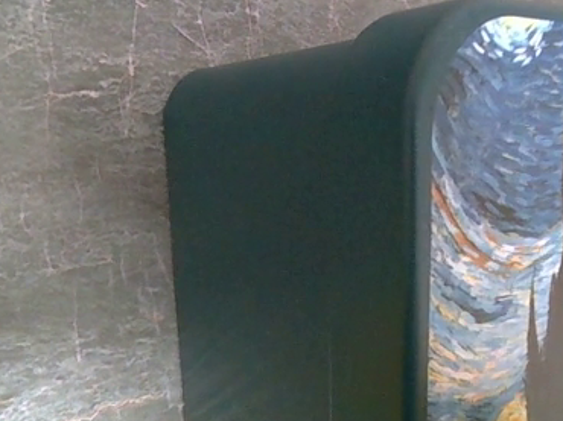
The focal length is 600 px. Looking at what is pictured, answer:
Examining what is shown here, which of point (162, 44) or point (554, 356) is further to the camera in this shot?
point (162, 44)

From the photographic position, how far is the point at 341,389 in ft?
0.26

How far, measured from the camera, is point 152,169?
12.9 centimetres

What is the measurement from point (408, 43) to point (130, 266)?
82 millimetres

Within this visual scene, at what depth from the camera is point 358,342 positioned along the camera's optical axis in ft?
0.25

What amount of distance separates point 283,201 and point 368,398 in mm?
30

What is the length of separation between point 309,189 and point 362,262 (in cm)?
1.4

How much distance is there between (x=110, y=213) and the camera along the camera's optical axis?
0.12m

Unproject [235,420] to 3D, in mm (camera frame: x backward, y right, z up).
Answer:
(-110, -9, -39)

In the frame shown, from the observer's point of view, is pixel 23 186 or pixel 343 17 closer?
pixel 23 186

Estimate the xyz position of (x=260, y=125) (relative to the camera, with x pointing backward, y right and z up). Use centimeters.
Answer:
(-9.1, -0.3, 1.3)

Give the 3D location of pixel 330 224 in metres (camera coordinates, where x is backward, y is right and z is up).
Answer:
(-0.078, 0.006, -0.002)

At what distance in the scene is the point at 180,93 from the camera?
123 millimetres

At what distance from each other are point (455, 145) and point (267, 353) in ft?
0.15

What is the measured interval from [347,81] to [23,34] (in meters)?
0.07

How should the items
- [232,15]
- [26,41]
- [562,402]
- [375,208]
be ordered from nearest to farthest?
[375,208] < [562,402] < [26,41] < [232,15]

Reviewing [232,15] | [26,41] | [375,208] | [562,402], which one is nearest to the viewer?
[375,208]

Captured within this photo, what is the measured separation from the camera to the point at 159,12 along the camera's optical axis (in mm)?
127

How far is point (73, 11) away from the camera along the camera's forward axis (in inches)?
4.60

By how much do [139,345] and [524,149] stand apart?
9.1 centimetres

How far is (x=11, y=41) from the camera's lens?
11.1 cm

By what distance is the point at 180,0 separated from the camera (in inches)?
5.08
